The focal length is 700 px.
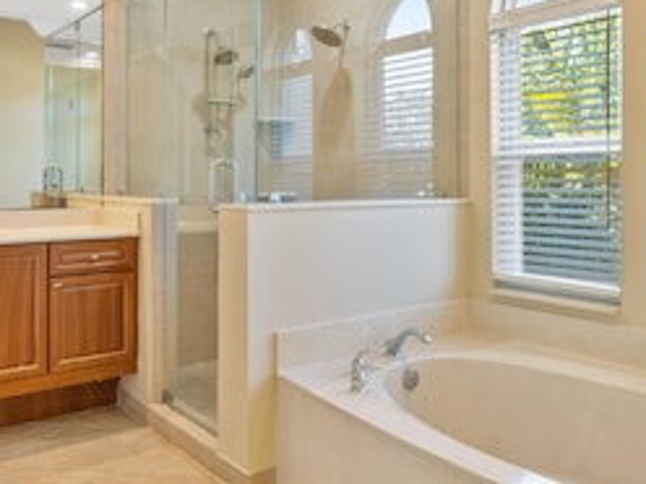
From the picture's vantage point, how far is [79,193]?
3.89 meters

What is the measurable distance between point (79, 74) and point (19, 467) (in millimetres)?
1952

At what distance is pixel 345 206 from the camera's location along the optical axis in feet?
9.25

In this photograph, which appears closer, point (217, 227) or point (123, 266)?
point (217, 227)

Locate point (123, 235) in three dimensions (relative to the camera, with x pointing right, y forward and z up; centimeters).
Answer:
(-96, 348, 5)

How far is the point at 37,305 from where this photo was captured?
3.26m

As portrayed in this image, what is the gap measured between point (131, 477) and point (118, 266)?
41.0 inches

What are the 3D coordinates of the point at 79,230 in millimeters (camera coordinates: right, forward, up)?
(-1187, 3517, 75)

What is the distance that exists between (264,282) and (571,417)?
1225 millimetres

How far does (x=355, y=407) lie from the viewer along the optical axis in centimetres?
228

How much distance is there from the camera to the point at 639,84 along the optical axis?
2522 mm

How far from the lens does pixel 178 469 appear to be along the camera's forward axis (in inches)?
115

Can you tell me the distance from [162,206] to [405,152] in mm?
1178

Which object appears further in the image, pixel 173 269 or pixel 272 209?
pixel 173 269

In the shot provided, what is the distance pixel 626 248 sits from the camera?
2629 mm

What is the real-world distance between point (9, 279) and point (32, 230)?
502 mm

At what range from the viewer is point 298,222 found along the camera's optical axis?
2.70 m

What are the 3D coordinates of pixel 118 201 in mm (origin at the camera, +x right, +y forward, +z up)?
(-1044, 3668, 225)

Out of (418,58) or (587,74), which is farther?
(418,58)

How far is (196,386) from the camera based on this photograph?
316 cm

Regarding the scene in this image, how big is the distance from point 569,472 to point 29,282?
2.38 metres
